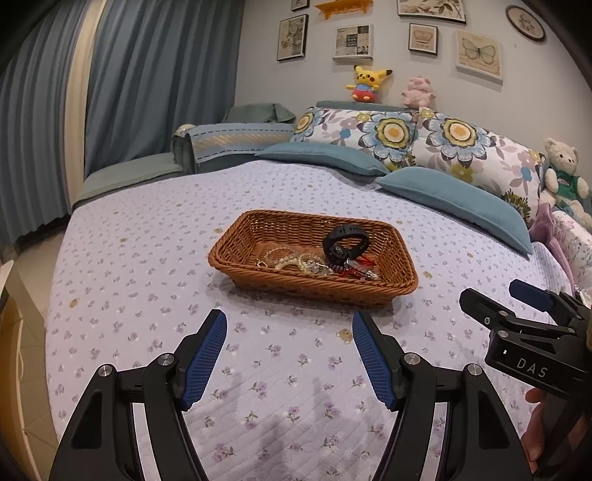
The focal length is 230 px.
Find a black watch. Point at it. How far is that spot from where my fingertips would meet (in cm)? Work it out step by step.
Where the fingertips would meet: at (290, 312), depth ~ 13.1 cm
Black watch: at (336, 252), depth ~ 35.2 cm
Ahead = object depth - fingertip depth = 35.2 - 13.1 = 22.1 cm
Right of the fingertips ~ 7.0 cm
Down from the fingertips ~ -3.5 cm
Total distance = sqrt(ahead**2 + right**2 + down**2) = sqrt(22.1**2 + 7.0**2 + (-3.5)**2) = 23.4 cm
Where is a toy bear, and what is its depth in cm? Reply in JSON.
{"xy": [418, 96], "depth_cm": 85.2}
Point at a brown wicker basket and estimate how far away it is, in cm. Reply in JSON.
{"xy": [258, 231], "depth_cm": 44.1}
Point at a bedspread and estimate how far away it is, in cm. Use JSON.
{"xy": [288, 404], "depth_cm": 18.4}
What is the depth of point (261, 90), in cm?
171.8
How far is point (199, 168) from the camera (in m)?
1.009
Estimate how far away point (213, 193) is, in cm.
69.6
